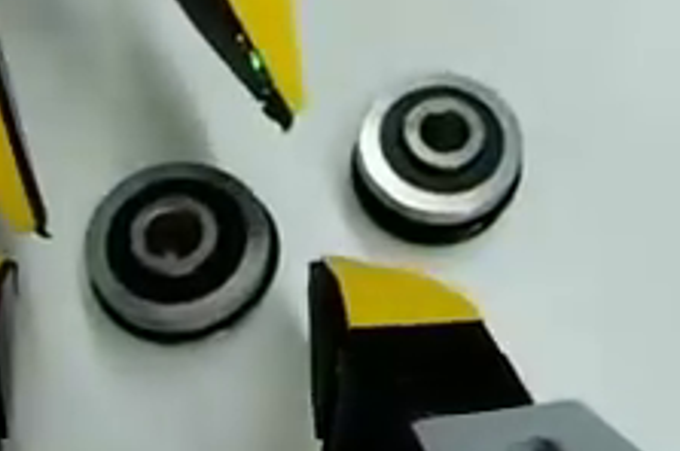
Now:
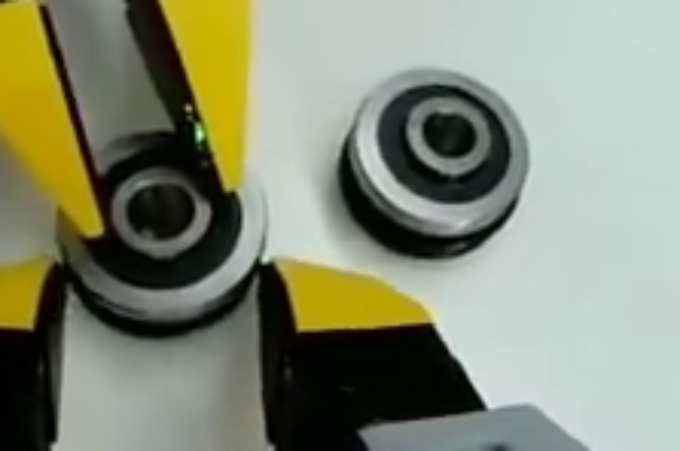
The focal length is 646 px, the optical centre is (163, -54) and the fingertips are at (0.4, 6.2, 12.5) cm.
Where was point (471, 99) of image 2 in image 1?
[463, 95]
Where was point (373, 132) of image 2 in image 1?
[376, 137]
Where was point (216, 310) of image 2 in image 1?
[242, 313]
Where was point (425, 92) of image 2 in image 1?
[420, 96]
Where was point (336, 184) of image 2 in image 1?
[350, 186]
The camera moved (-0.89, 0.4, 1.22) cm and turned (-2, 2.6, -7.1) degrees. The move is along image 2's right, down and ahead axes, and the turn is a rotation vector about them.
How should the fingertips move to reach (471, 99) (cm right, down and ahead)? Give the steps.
In image 1: (463, 95)
Lens distortion: noticeable, but triangulation still works here
Without the rotation = (463, 95) rotated by (2, -2.6, 7.1) degrees = (407, 102)
Parallax in x = 407 − 471 = -64 px
Pixels from centre = 407 − 163 = 244 px
Depth = (focal length × move right − pixels from centre × move ahead) / parallax = (646 × (-0.89) − 244 × 1.22) / (-64) = (-574.94 − 297.68) / (-64) = -872.62 / (-64) = 13.6 cm
Right of the camera ≈ 7.2 cm
Down from the camera ≈ 3.6 cm
From the fingertips = (right, down, depth) − fingertips = (7.2, 3.6, 13.6) − (0.4, 6.2, 12.5) = (6.8, -2.6, 1.1) cm
Is that point where the fingertips would close? no
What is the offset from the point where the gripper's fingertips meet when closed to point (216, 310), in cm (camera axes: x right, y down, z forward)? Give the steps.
In image 1: (242, 313)
Lens distortion: noticeable, but triangulation still works here
Without the rotation = (242, 313) rotated by (2, -2.6, 7.1) degrees = (168, 288)
Parallax in x = 168 − 216 = -48 px
Pixels from centre = 168 − 163 = 5 px
Depth = (focal length × move right − pixels from centre × move ahead) / parallax = (646 × (-0.89) − 5 × 1.22) / (-48) = (-574.94 − 6.1) / (-48) = -581.04 / (-48) = 12.1 cm
Right of the camera ≈ 1.1 cm
Down from the camera ≈ 7.7 cm
From the fingertips = (right, down, depth) − fingertips = (1.1, 7.7, 12.1) − (0.4, 6.2, 12.5) = (0.7, 1.5, -0.4) cm
Is that point where the fingertips would close? maybe
